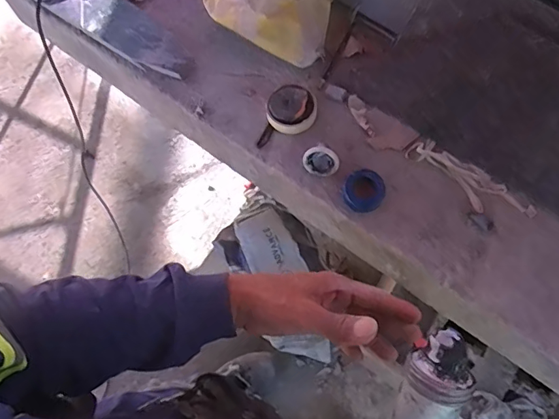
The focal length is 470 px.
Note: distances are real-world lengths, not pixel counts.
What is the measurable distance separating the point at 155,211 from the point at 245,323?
1.14 m

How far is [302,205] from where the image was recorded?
0.80 m

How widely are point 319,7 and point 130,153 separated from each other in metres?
1.02

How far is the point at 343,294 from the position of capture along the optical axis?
448 mm

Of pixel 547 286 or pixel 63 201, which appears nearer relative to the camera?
pixel 547 286

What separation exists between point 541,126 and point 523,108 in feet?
0.13

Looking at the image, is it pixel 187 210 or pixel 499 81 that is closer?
pixel 499 81

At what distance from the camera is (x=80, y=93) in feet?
5.48

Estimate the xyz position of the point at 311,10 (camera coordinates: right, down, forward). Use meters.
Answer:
(0.051, -0.320, 0.753)

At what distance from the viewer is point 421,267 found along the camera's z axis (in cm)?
70.6

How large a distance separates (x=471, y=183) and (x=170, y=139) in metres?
1.10

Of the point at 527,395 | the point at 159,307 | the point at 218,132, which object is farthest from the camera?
the point at 527,395

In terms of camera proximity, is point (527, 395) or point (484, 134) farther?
point (527, 395)

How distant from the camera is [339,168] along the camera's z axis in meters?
0.73

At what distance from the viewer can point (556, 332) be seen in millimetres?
672

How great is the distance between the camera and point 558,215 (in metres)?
0.71

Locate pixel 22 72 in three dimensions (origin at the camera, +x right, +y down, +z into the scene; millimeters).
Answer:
(-895, -480, 1696)

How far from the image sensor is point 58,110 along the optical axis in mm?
1693

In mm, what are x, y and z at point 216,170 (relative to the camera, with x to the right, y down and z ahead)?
(-207, -130, 1567)

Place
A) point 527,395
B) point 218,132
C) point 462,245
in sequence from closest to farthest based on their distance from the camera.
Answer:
point 462,245 → point 218,132 → point 527,395

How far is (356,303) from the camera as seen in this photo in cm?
45.3

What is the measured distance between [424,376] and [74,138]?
1.52 meters

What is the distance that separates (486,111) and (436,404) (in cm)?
50.4
